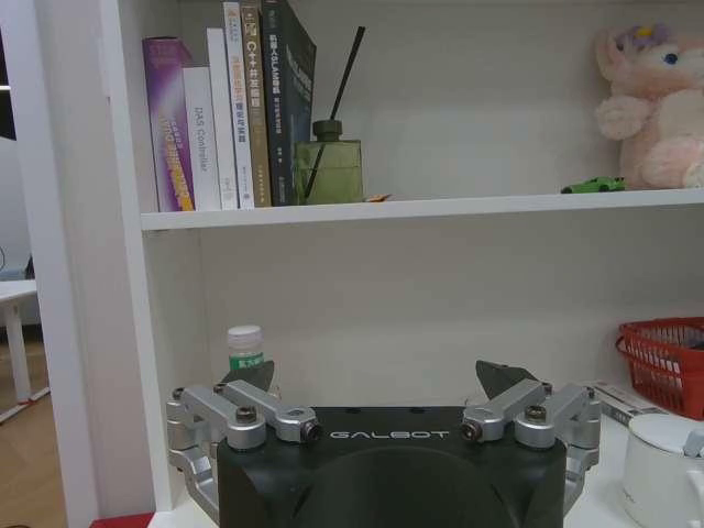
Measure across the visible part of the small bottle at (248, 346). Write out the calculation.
Physical size ≈ 3.7 cm
Edge pixels: (230, 348), (261, 346)
Apparent size = √((261 - 230)² + (348 - 346)²) = 31 px
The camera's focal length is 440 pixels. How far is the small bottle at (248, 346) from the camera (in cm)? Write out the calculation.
Distance = focal length · physical size / apparent size = 440 · 3.7 / 31 = 52.5 cm
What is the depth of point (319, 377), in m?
0.756
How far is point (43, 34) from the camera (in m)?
0.662
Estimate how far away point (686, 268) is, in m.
0.798
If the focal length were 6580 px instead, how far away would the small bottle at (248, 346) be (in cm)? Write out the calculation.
Distance = focal length · physical size / apparent size = 6580 · 3.7 / 31 = 785.4 cm
